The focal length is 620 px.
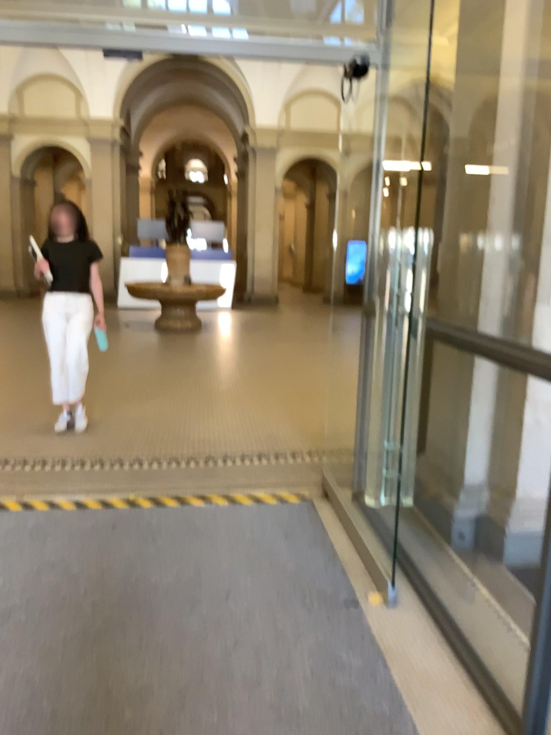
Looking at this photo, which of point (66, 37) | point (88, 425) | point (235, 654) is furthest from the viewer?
point (88, 425)

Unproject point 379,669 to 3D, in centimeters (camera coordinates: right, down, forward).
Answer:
(36, 107, 218)

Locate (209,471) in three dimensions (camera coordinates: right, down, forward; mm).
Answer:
(-449, 705, 4133)

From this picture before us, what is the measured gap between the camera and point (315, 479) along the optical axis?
158 inches

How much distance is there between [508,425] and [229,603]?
1573 millimetres

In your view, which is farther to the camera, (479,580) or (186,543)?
(186,543)

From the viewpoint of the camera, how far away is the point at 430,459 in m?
3.59

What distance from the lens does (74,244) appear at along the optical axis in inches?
182

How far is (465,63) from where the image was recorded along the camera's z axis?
2982 mm

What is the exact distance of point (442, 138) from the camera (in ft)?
10.2

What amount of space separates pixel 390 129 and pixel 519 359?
6.55ft

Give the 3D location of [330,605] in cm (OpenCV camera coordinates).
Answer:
(22, 100, 256)

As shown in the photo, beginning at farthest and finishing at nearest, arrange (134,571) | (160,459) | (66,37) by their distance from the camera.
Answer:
(160,459) → (66,37) → (134,571)

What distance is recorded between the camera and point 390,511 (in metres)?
3.06

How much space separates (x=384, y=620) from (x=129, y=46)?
2.95 meters

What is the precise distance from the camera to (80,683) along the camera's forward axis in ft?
6.76

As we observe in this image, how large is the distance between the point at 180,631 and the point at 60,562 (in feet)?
2.72

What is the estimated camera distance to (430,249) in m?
3.05

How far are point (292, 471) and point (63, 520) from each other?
151 cm

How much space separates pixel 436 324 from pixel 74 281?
126 inches

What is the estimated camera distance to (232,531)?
10.6ft

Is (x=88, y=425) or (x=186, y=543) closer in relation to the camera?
(x=186, y=543)

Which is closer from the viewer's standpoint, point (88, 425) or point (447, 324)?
point (447, 324)
